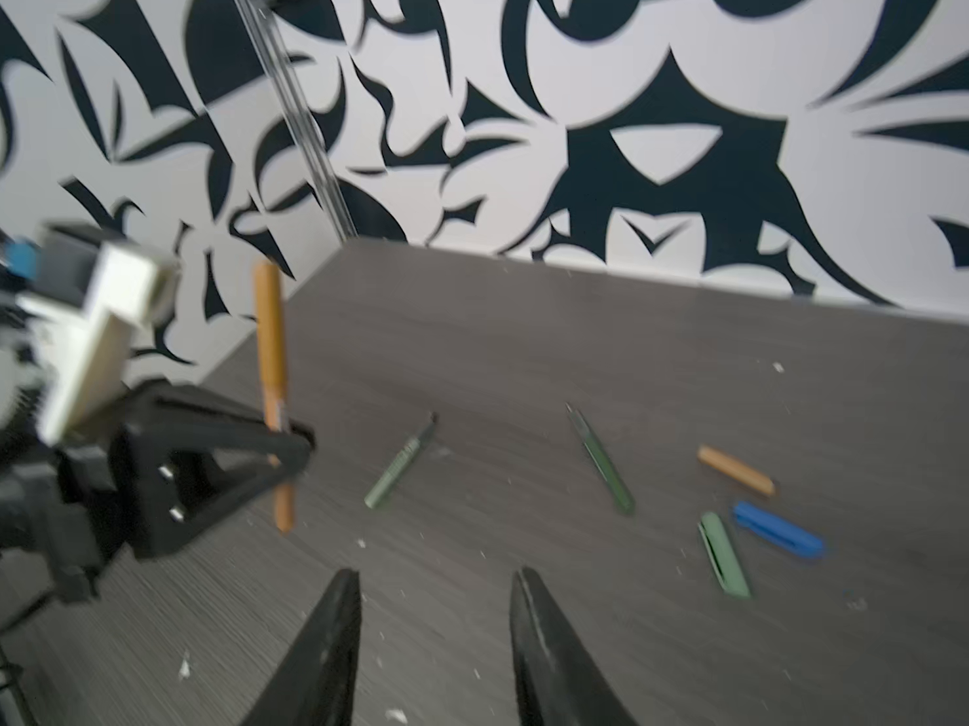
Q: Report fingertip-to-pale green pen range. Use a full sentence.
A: The pale green pen sits 39.4 centimetres from the gripper's fingertips.
